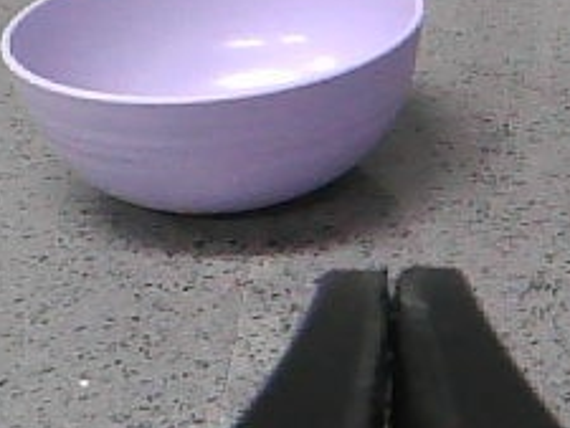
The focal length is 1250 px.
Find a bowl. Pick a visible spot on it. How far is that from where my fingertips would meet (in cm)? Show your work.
Where the fingertips would meet: at (396, 358), depth ≈ 12.0 cm
Bowl: at (178, 120), depth ≈ 34.4 cm
Ahead = object depth - fingertip depth = 34.4 - 12.0 = 22.4 cm
Right of the fingertips ≈ -5.9 cm
Down from the fingertips ≈ -0.9 cm
Straight-line distance = sqrt(ahead^2 + right^2 + down^2) = sqrt(22.4^2 + (-5.9)^2 + (-0.9)^2) = 23.2 cm
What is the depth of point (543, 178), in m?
0.410
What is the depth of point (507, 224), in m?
0.383
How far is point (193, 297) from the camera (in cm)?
35.5
